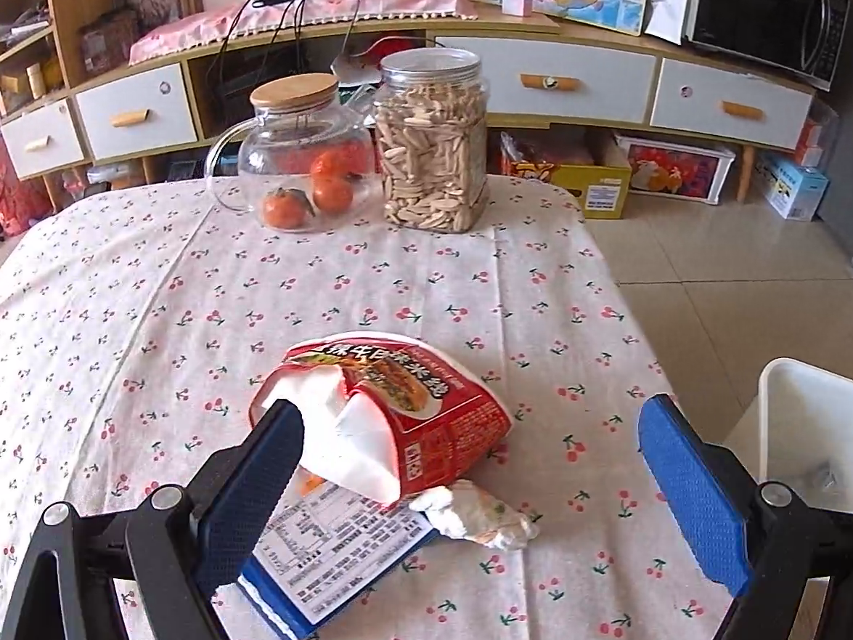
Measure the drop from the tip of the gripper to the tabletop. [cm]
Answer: 12.3 cm.
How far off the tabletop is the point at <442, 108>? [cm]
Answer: 11.3 cm.
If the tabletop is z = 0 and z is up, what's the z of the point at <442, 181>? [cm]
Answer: 4.7 cm.
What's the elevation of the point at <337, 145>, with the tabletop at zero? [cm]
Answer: 7.1 cm.
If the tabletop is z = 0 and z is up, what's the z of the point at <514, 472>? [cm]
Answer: 0.0 cm.
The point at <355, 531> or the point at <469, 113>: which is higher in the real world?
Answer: The point at <469, 113>.
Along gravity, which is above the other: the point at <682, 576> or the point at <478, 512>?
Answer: The point at <478, 512>.
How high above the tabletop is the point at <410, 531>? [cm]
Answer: 1.8 cm.
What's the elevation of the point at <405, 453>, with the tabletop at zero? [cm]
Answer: 5.6 cm.
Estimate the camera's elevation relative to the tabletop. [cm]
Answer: 23.6 cm.
